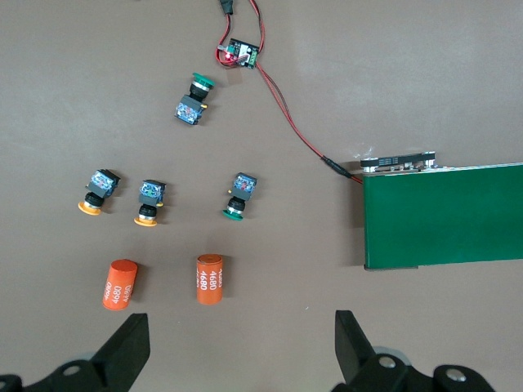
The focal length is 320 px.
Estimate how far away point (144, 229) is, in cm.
58.8
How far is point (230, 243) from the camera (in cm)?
58.4
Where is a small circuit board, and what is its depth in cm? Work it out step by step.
Pixel: (240, 49)
Edges: (226, 48), (256, 58)
Apparent size = √((256 − 226)² + (58 − 48)²) = 32 px
Actual size ≈ 5.0 cm
Distance = focal length × actual size ÷ apparent size = 320 × 5.0 ÷ 32 = 50.0 cm
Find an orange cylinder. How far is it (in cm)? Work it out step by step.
Pixel: (209, 265)
Edges: (208, 304), (210, 254)
Apparent size = √((210 − 208)² + (304 − 254)²) = 50 px
Actual size ≈ 8.7 cm
Distance = focal length × actual size ÷ apparent size = 320 × 8.7 ÷ 50 = 55.7 cm
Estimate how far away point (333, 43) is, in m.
0.508
